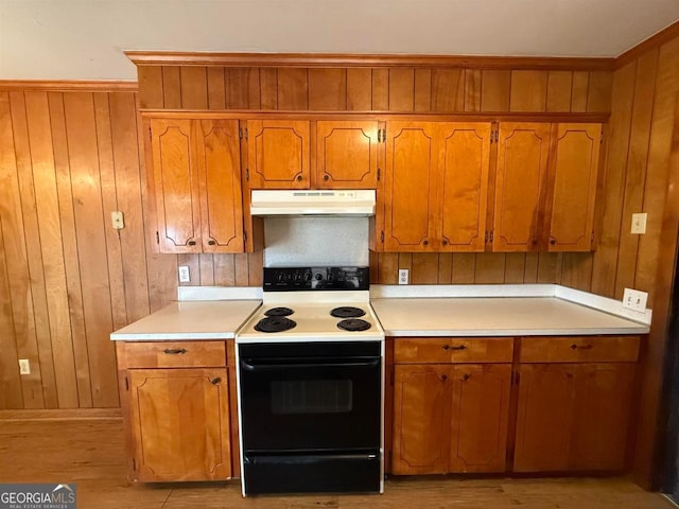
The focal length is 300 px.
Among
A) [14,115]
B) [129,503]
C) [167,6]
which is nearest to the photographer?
[167,6]

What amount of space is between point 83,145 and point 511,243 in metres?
3.10

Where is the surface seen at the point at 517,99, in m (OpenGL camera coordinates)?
(1.13, 0.99, -1.93)

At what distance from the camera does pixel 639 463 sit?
1758 millimetres

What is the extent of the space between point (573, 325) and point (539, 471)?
0.89 metres

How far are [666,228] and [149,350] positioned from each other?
9.28ft

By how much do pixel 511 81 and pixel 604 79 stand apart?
59 cm

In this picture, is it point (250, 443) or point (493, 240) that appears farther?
point (493, 240)

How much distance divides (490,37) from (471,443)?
90.6 inches

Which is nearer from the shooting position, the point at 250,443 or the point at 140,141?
the point at 250,443

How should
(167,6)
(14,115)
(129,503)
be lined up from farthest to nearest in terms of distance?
(14,115) > (129,503) > (167,6)

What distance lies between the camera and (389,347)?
169 cm

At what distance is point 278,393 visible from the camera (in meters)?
1.65

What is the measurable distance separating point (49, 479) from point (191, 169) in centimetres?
209

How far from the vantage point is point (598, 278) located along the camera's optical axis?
2.00 meters

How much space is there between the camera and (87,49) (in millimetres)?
1774

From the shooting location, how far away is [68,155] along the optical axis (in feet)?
7.28

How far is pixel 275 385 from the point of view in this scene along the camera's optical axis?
1639 mm

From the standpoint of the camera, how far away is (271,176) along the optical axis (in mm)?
1896

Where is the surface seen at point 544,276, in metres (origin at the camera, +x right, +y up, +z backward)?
(1.57, -0.17, -2.31)

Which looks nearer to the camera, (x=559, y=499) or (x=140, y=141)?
(x=559, y=499)

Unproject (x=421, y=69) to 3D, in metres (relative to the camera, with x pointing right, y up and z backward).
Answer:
(0.52, 1.16, -1.90)

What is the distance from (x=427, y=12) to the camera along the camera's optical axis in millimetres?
1463
